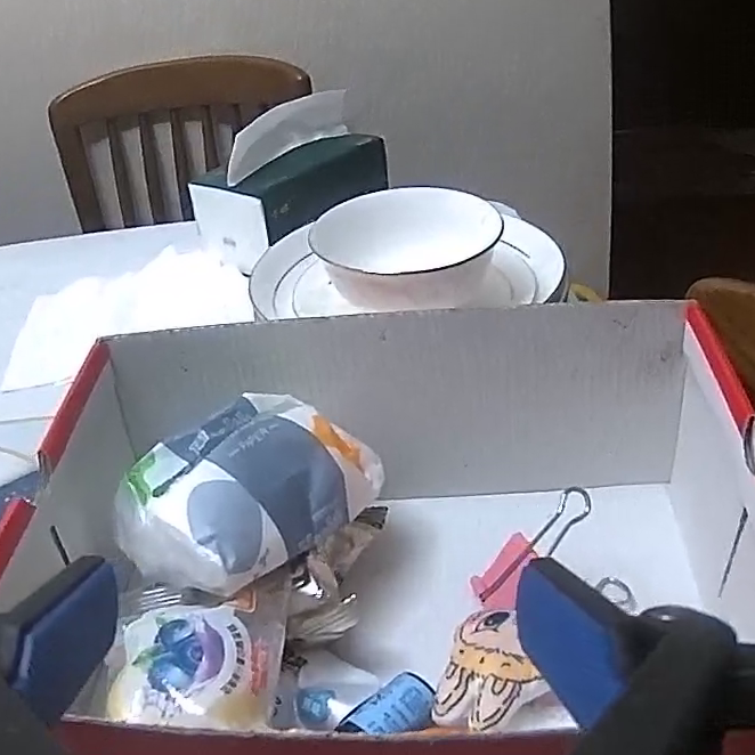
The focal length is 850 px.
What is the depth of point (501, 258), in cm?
56.1
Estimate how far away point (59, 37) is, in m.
1.27
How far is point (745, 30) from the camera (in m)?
2.66
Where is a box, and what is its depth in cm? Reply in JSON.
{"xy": [310, 179], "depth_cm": 64.3}
